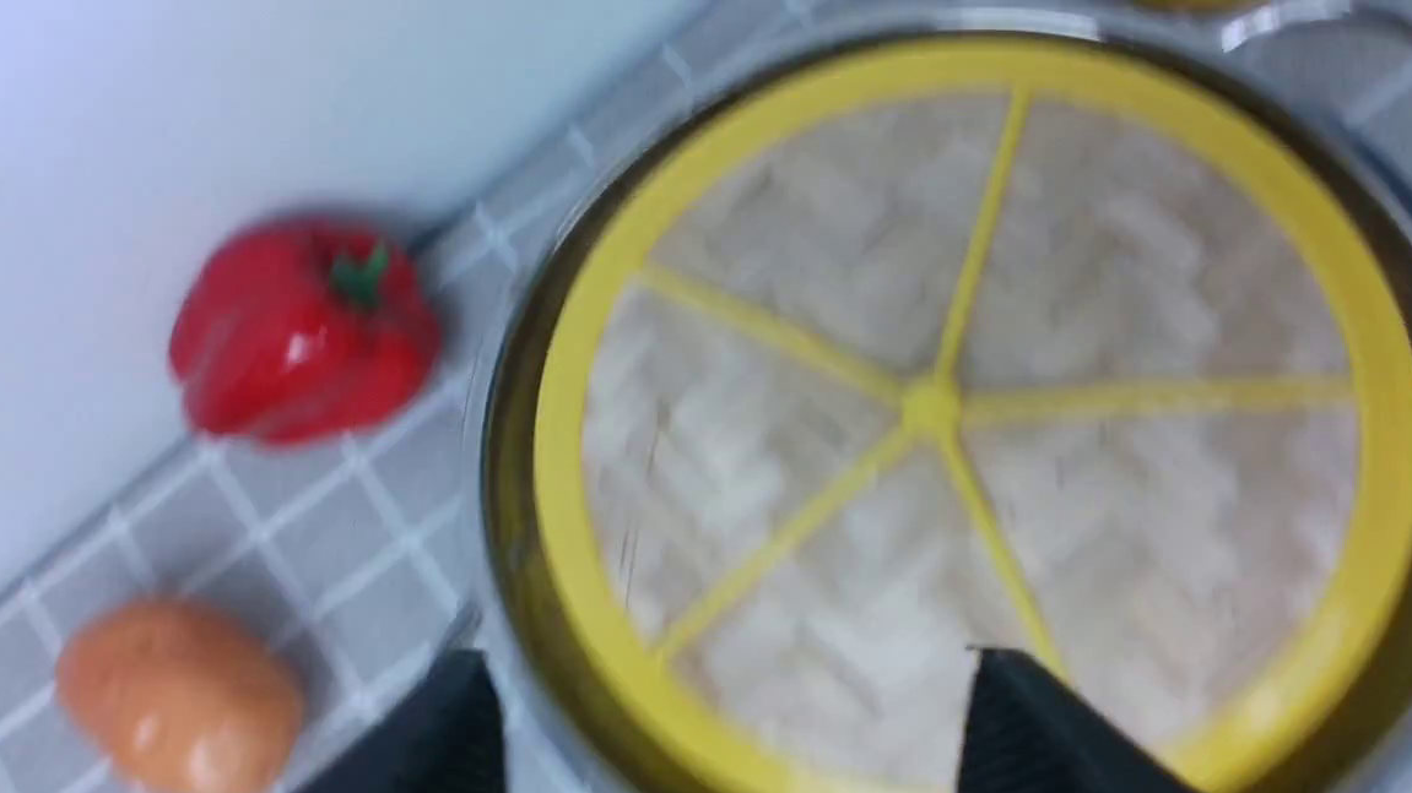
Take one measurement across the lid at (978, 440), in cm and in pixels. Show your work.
True size ≈ 20.8 cm
Edge pixels: (544, 542), (1408, 340)
Size in the image = √((1408 - 544)² + (542 - 340)²) = 887 px
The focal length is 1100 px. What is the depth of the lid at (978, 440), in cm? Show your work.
Depth = focal length × true size / size in the image = 1100 × 20.8 / 887 = 25.8 cm
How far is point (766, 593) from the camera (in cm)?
27.1
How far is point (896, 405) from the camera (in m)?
0.269
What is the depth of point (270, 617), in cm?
40.6
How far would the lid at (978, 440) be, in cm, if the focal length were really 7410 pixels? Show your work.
Depth = focal length × true size / size in the image = 7410 × 20.8 / 887 = 173.8 cm
